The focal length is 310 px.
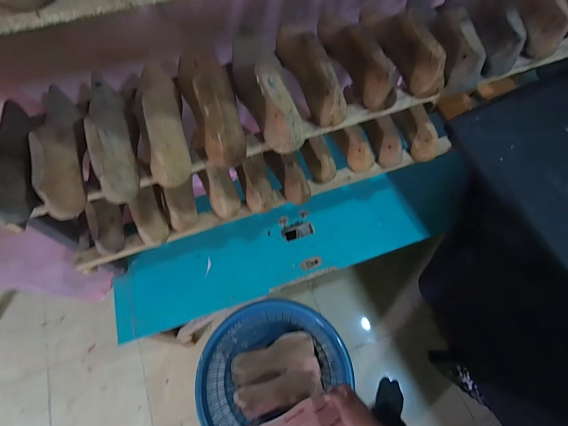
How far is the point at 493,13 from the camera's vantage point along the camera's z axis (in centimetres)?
49.5

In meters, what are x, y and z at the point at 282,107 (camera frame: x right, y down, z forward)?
(-0.001, -0.142, 0.413)

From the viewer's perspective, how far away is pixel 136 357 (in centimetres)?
135.4

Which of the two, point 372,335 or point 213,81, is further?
point 372,335

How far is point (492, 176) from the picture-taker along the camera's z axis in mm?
644

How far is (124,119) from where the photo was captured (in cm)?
49.4

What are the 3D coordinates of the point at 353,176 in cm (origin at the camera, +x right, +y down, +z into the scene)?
(15.5, -8.1, 68.2)

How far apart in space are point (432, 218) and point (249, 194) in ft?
1.924

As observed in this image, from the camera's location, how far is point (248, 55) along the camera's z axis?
527mm

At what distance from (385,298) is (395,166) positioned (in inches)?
45.41

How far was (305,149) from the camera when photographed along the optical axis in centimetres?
67.0

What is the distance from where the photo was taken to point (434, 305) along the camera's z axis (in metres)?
1.094

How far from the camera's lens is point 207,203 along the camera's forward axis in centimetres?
65.1

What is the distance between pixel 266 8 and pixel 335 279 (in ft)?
3.558

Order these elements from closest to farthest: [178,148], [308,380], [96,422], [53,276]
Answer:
[178,148] → [53,276] → [308,380] → [96,422]

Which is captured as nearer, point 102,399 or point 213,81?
point 213,81

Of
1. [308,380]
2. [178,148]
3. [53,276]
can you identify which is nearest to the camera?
[178,148]

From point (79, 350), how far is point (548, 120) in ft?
6.163

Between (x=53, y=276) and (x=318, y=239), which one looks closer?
(x=53, y=276)

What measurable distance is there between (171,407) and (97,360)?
411 millimetres

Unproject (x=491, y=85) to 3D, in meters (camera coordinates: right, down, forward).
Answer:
(0.487, -0.300, 0.720)

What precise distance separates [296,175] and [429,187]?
45.0 centimetres

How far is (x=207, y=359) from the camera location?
2.597 feet
